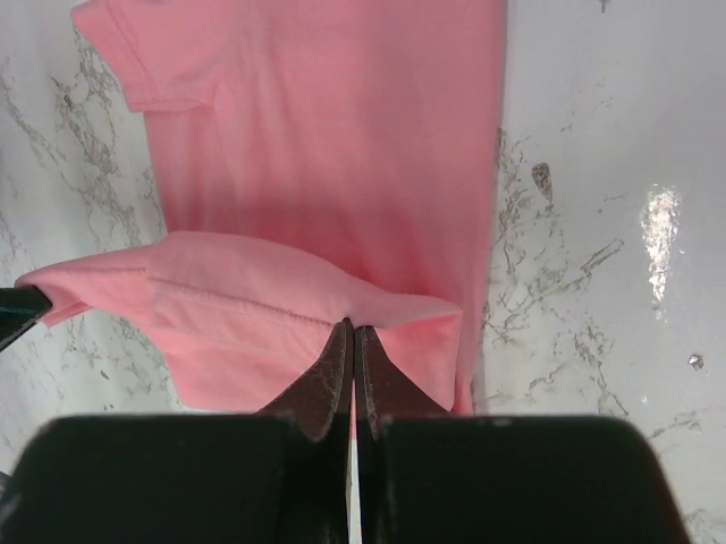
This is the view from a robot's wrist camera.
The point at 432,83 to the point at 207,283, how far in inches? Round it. roughly 5 in
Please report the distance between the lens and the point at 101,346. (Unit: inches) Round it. roughly 15 in
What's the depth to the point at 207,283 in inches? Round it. roughly 7 in
